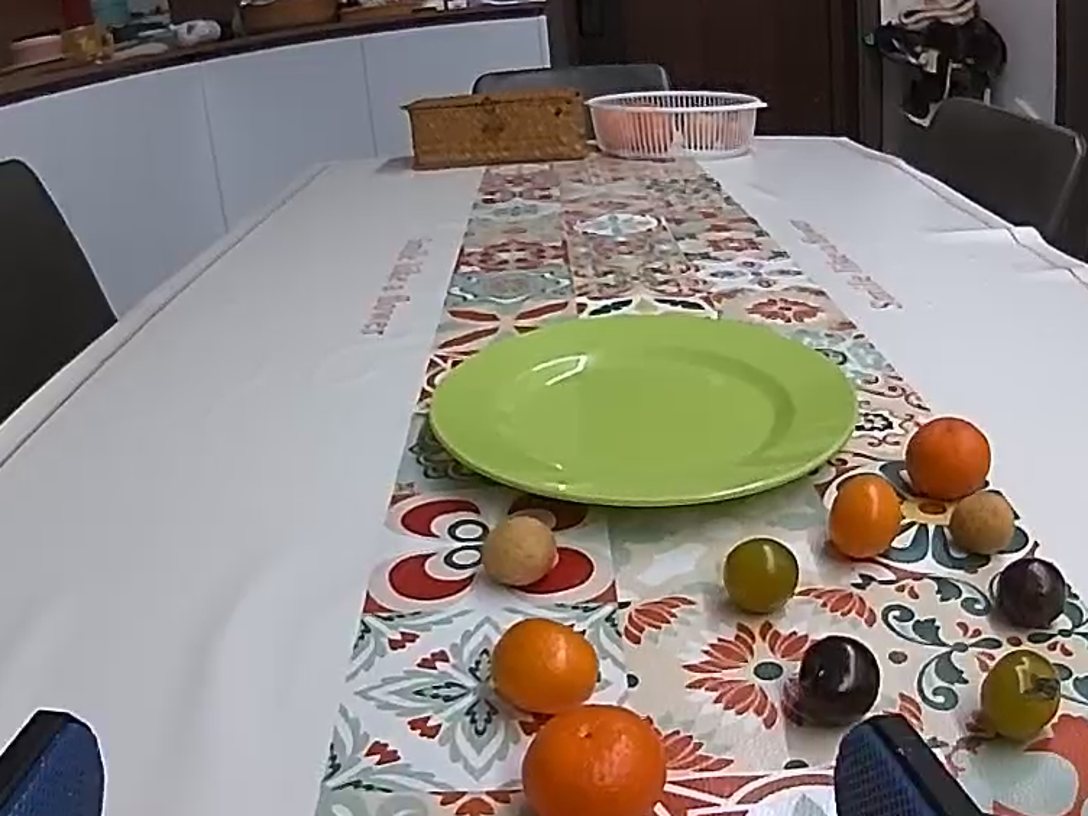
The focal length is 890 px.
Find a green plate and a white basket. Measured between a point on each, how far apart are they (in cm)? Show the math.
Green plate: pixel (627, 407), depth: about 47.3 cm
White basket: pixel (651, 126), depth: about 118.1 cm
Offset across the image: about 48.4 cm
Depth offset = 118.1 - 47.3 = 70.8 cm
Distance = sqrt(offset across the image^2 + depth offset^2) = sqrt(48.4^2 + 70.8^2) = 85.8 cm
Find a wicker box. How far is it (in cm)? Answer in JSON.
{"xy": [507, 126], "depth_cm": 121.8}
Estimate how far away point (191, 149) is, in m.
2.02
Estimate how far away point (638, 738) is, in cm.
23.3
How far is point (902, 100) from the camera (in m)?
2.19
